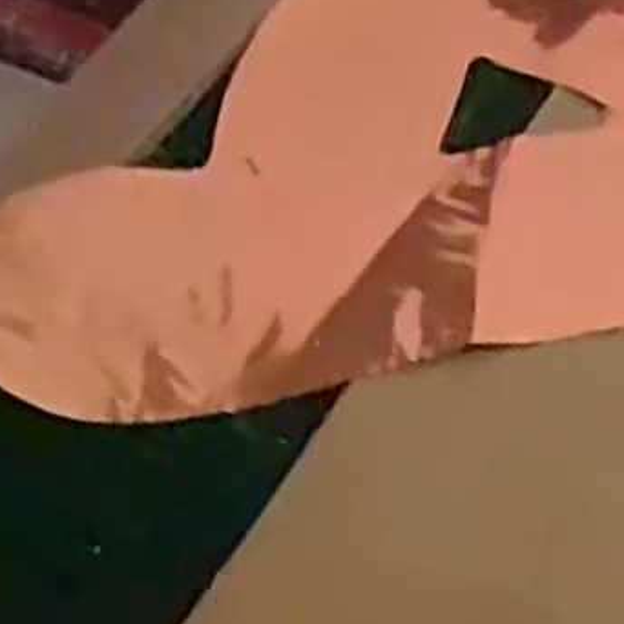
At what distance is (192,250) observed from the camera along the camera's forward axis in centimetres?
57.7

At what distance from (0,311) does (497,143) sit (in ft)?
0.71

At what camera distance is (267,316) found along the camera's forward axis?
1.838 feet

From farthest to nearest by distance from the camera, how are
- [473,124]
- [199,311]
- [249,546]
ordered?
[473,124]
[199,311]
[249,546]

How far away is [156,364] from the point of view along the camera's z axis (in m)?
0.55

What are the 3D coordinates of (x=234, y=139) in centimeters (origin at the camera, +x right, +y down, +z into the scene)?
(-3.3, -7.4, 61.6)

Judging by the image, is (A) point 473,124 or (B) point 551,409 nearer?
(B) point 551,409

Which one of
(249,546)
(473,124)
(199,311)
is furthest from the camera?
(473,124)

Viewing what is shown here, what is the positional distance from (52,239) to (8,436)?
0.09 m

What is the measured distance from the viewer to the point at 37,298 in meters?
0.57

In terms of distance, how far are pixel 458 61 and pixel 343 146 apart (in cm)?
7.7

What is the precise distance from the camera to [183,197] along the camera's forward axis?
1.950 feet

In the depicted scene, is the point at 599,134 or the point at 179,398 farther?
the point at 599,134

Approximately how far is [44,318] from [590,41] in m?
0.28

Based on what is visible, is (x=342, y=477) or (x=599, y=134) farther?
(x=599, y=134)

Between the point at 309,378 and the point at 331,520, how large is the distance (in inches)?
2.50

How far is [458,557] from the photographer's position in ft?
1.62

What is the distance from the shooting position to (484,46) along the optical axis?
0.66 m

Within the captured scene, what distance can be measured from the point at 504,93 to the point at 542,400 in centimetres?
16.6

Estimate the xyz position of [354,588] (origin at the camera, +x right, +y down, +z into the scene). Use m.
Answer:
(0.015, 0.093, 0.484)

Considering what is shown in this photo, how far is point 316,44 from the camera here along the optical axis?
654 millimetres

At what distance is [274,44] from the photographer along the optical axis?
2.144ft

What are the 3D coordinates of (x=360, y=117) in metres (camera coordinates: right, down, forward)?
(0.021, -0.085, 0.624)
